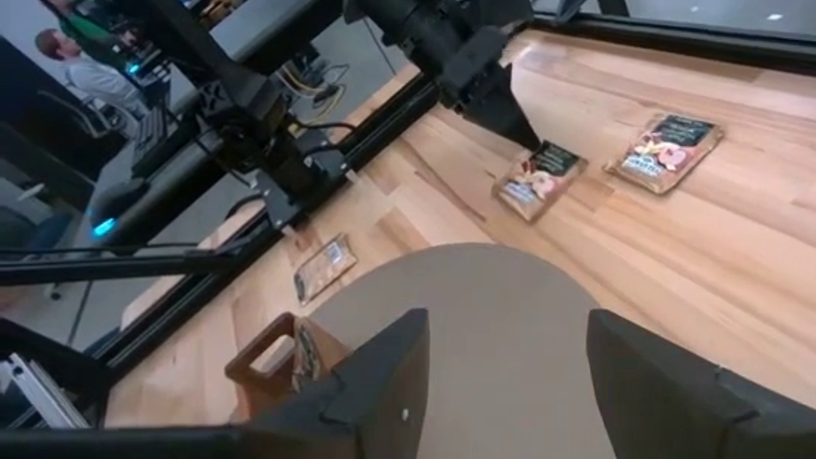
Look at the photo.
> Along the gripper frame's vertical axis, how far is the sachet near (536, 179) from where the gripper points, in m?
It's 0.040 m down.
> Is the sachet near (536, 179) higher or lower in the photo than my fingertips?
The sachet near (536, 179) is higher in the photo.
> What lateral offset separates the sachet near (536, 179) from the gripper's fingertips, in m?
It comes to 0.052 m right.
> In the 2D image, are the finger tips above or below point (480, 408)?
In the 2D image, the finger tips are above point (480, 408).
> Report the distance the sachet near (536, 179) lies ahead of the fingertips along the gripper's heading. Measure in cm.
33.8 cm ahead.
